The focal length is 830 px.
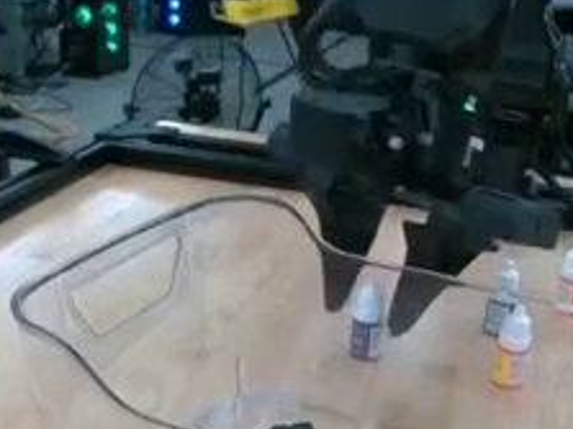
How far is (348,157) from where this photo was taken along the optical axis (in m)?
0.426

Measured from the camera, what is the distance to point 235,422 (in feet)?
1.411

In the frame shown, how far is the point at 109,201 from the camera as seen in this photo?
70.9cm

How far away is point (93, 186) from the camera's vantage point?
740mm

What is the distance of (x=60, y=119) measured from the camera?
12.372ft

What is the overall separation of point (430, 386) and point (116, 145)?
1.450ft

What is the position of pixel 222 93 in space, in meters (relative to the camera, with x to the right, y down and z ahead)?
(-0.250, -0.498, 3.643)

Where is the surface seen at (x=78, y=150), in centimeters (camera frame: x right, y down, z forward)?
(-17.5, -5.3, 76.6)

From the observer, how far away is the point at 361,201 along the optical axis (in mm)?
448

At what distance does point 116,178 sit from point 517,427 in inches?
17.74

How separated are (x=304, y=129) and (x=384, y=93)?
1.72 inches

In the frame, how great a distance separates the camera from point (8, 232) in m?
0.634

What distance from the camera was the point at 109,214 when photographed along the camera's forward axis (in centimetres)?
67.8

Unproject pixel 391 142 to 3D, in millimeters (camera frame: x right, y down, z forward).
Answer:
(54, -36, 424)

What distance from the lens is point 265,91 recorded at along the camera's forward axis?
361.2 centimetres
